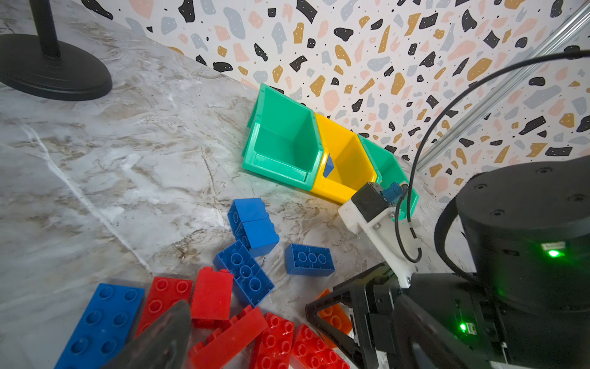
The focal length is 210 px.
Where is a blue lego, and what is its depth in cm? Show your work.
Pixel: (234, 259)
Opposite edges: (224, 250), (262, 300)
Size in the image = √((262 - 224)² + (300 - 250)²) = 63 px
True size ≈ 6.2 cm
Distance from the camera = focal length · true size / size in the image = 210 · 6.2 / 63 = 20.7 cm
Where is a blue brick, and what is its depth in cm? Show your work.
Pixel: (308, 260)
Opposite edges: (308, 275), (311, 246)
Size in the image = √((311 - 308)² + (275 - 246)²) = 29 px
True size ≈ 3.6 cm
Distance from the camera = focal length · true size / size in the image = 210 · 3.6 / 29 = 26.1 cm
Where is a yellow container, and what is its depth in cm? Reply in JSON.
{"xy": [353, 172], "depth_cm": 44.3}
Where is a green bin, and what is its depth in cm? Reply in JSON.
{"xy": [283, 150], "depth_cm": 43.0}
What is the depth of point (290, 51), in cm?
53.4
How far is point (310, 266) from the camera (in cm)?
26.3
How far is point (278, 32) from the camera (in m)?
0.503
